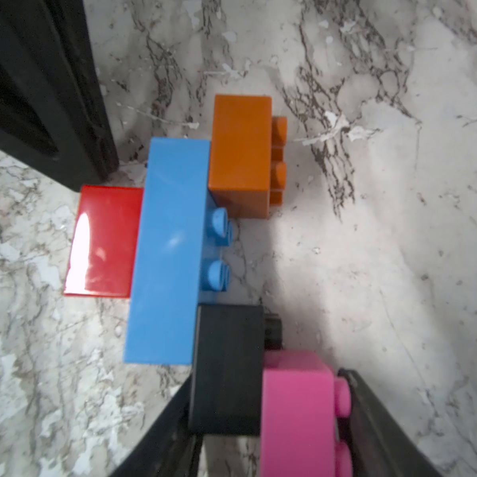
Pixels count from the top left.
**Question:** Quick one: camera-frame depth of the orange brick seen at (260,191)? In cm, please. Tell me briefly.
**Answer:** Roughly 8.4 centimeters.

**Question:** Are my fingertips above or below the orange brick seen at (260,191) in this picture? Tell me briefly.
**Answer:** The fingertips appear below the orange brick seen at (260,191) in the picture.

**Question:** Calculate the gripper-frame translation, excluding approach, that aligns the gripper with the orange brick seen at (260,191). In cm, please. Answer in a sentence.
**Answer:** Jog 0.3 centimeters left and 6.2 centimeters up.

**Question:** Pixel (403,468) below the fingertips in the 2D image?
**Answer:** Yes.

